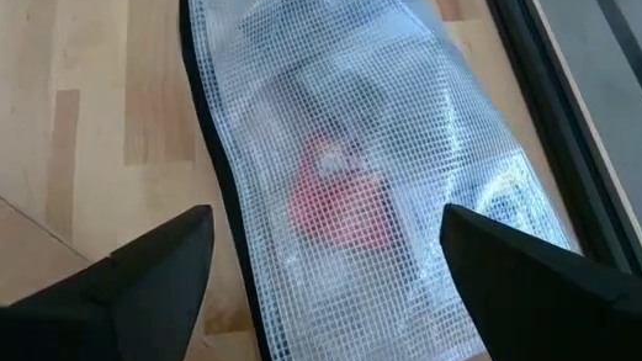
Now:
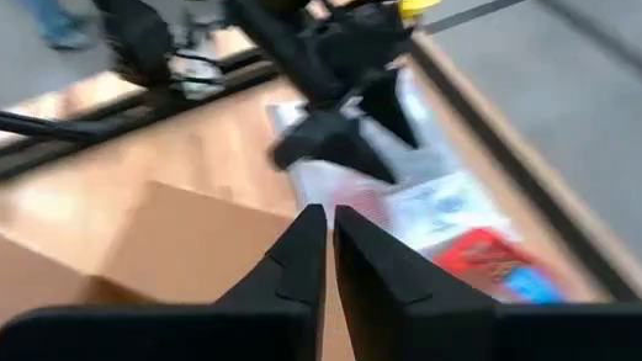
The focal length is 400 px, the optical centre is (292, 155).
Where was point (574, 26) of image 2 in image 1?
out of view
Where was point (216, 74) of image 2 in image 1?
out of view
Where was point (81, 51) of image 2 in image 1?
out of view
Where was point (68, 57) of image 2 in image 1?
out of view
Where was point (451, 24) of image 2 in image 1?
out of view
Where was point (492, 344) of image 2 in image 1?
on the gripper
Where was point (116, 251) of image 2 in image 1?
out of view
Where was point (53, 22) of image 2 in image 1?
out of view
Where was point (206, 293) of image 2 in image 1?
out of view
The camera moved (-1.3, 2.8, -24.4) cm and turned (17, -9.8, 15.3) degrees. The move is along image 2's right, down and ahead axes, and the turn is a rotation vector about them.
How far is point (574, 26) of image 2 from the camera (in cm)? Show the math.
Same point in image 1: out of view, so can't triangulate
Depth ≈ 162.8 cm
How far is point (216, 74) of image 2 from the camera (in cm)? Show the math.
Same point in image 1: out of view, so can't triangulate
Depth ≈ 63.3 cm
